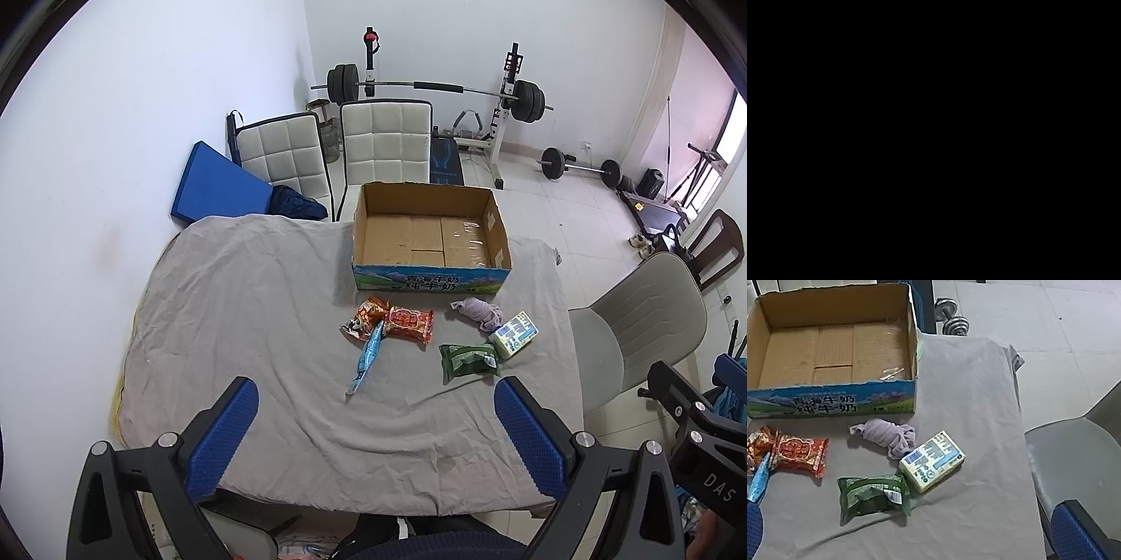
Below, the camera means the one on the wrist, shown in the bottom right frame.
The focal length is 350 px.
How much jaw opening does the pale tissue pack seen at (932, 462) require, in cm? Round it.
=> Approx. 7 cm.
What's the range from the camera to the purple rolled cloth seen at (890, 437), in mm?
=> Approx. 621 mm.
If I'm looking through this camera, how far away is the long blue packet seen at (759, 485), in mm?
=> Approx. 548 mm.
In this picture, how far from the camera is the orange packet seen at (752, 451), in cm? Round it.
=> Approx. 58 cm.
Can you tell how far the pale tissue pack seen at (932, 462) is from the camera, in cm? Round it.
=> Approx. 58 cm.
